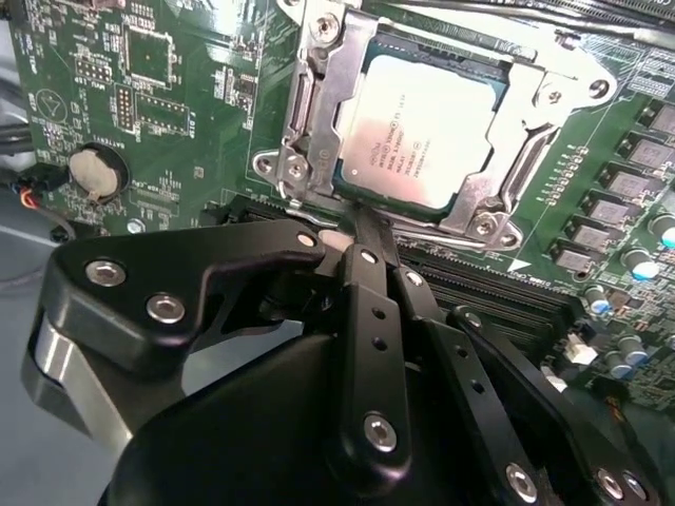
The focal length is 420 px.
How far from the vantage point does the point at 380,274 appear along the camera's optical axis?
0.377 ft

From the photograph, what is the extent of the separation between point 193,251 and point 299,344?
2.9cm

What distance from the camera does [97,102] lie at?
15.4 cm

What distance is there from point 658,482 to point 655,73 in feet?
0.489

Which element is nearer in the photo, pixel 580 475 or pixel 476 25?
pixel 580 475

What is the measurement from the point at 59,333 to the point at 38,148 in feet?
0.457

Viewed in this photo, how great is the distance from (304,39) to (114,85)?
7.4 cm

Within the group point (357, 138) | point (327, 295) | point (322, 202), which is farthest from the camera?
point (322, 202)

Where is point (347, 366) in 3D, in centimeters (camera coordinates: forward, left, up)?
(7.3, -0.2, -2.0)

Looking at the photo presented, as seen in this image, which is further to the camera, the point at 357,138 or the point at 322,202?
the point at 322,202

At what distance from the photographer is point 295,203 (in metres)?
0.159

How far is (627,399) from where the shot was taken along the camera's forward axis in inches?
7.47

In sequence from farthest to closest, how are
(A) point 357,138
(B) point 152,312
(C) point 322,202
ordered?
(C) point 322,202
(A) point 357,138
(B) point 152,312

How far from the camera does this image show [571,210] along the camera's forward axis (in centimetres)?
14.6

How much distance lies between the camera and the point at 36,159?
0.570 feet

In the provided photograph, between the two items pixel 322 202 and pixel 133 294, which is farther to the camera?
pixel 322 202

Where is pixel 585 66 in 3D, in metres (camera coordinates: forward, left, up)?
(0.119, -0.072, 0.053)

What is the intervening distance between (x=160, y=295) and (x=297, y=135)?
86 millimetres

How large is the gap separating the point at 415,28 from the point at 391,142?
0.033 m

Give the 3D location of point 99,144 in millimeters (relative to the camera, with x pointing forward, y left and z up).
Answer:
(163, 93, 42)

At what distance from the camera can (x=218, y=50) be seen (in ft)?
0.446

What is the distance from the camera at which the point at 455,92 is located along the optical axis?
0.123 metres

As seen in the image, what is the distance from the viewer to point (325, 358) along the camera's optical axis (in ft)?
0.272
